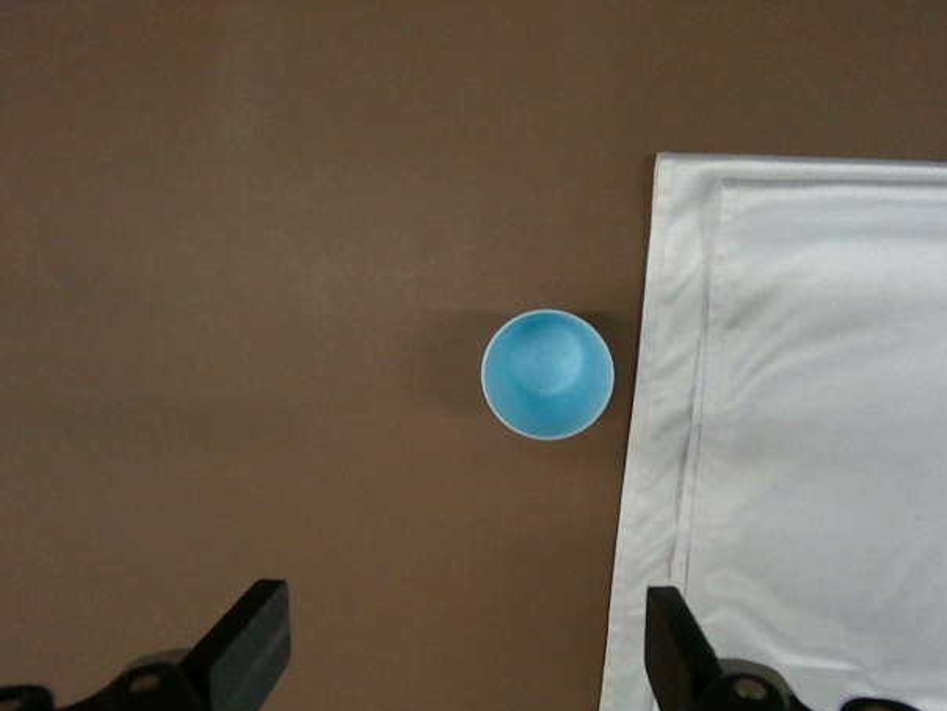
Input: If the robot picked up the cloth at (812,479), would it need to carry it left or right to reach the blue cup at (549,364)?
Output: left
Input: On the screen, which way vertically is the blue cup at (549,364) from the cloth at (812,479)? Up or down?
Output: up
